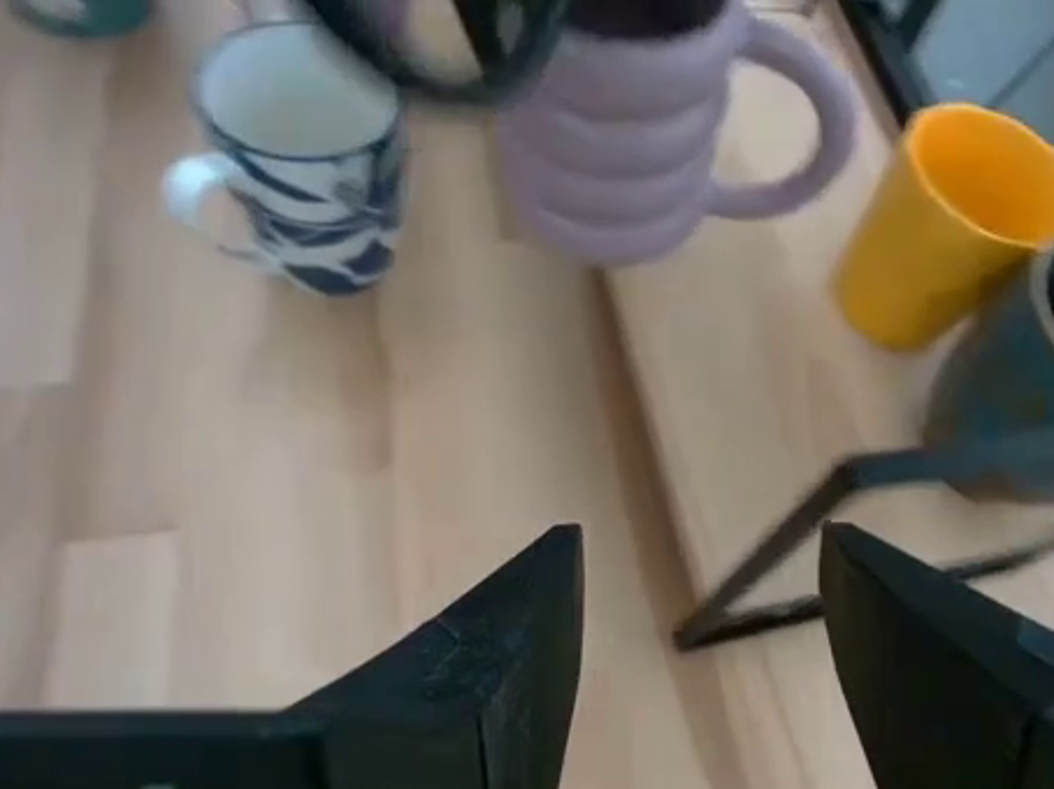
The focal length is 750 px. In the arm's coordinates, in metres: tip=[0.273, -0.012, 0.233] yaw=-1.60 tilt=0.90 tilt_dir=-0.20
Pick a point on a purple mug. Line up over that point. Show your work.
Purple mug: at (607, 138)
Going straight down, the gripper lands at: (543, 750)
Gap right in the image ≈ -0.008 m (measured in the arm's xy plane; from this camera angle, the point appears right of the landing spot)
Gap up in the image ≈ 0.171 m
Image right, in the arm's axes = (cos(yaw), sin(yaw)) = (cos(-1.60), sin(-1.60)) = (-0.029, -1.000)
Image up, in the arm's axes = (-sin(yaw), cos(yaw)) = (1.000, -0.029)
Move = gap right * image right + gap up * image up = -0.008 * (-0.029, -1.000) + 0.171 * (1.000, -0.029) = (0.171, 0.003) m
New position = tip + move = (0.273, -0.012) + (0.171, 0.003) = (0.444, -0.009) m
Distance to move = sqrt(0.171^2 + 0.003^2) = 0.171 m
Already lined up (within 0.02 m)? 0.171 >= 0.02, so no
